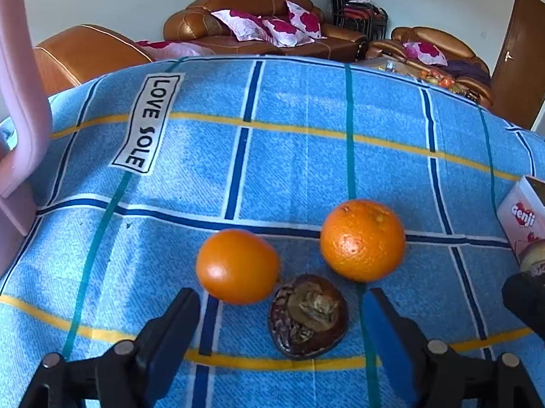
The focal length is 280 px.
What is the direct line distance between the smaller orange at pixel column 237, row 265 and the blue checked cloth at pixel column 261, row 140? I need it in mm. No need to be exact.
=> 105 millimeters
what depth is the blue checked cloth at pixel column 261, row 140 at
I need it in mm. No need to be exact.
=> 189 millimeters
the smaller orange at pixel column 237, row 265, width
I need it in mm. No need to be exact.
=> 38 millimeters
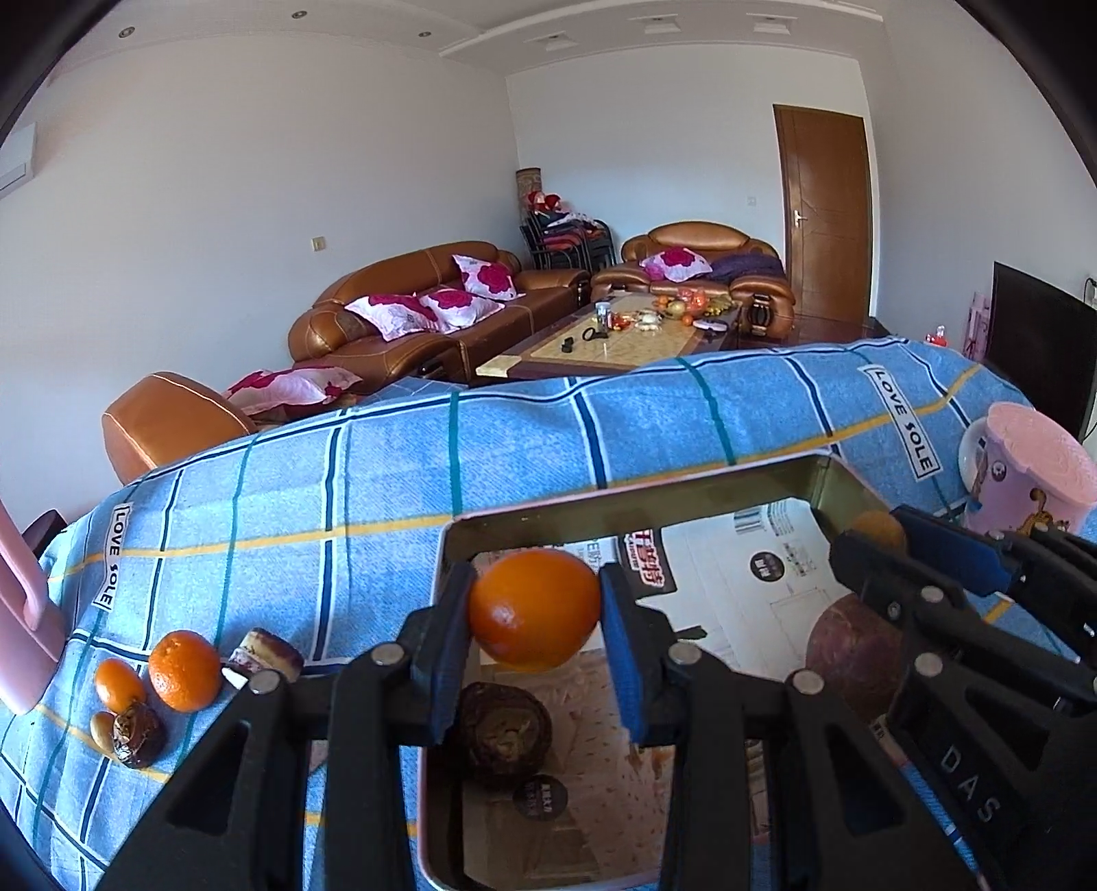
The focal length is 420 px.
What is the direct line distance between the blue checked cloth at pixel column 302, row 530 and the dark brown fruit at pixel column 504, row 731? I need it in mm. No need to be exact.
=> 172 millimeters
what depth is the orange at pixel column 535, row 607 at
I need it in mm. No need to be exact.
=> 99 millimeters
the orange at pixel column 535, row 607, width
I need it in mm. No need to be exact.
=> 34 millimeters
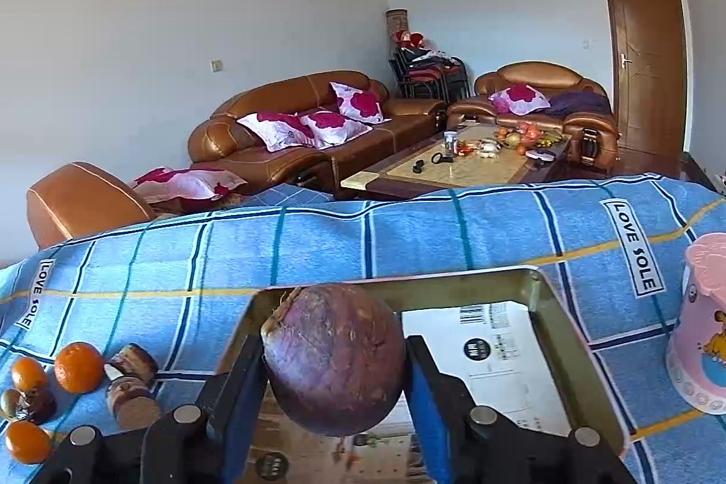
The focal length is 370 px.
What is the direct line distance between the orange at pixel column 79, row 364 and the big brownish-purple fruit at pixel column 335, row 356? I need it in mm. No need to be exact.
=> 248 millimeters
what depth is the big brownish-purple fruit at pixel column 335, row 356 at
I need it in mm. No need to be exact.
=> 96 millimeters
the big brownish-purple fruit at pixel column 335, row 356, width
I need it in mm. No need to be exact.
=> 40 millimeters
